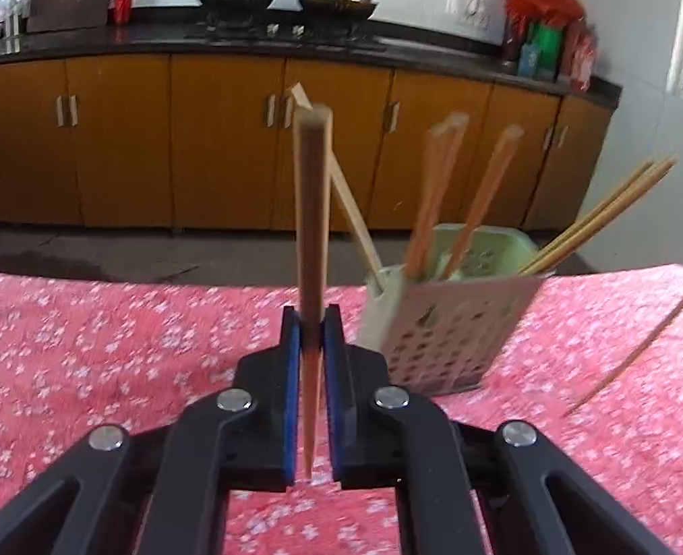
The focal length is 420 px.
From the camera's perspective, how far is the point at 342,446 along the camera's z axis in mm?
70

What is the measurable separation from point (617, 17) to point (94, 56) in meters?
2.235

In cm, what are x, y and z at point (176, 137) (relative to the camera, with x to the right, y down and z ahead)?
(-55.4, -46.1, 126.1)

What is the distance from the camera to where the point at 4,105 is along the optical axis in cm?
100.5

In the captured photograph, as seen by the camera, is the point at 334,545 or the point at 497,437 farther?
the point at 334,545

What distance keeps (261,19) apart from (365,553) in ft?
5.278

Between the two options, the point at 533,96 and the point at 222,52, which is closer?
the point at 222,52

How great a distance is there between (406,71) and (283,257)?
2.658 feet

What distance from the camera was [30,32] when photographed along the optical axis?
3.938 feet

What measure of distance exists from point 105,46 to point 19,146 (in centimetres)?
51.3

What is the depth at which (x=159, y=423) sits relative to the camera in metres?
0.286

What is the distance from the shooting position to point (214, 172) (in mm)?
1373

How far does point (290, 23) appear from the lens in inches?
54.27

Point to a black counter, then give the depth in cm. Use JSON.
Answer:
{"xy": [152, 37], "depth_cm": 112.8}

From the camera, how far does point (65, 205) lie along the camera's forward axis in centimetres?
130.5

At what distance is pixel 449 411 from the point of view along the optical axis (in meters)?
0.343

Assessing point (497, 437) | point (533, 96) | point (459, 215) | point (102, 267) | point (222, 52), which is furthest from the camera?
point (459, 215)

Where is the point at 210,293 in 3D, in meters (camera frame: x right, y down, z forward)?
(-0.135, 0.018, 0.416)
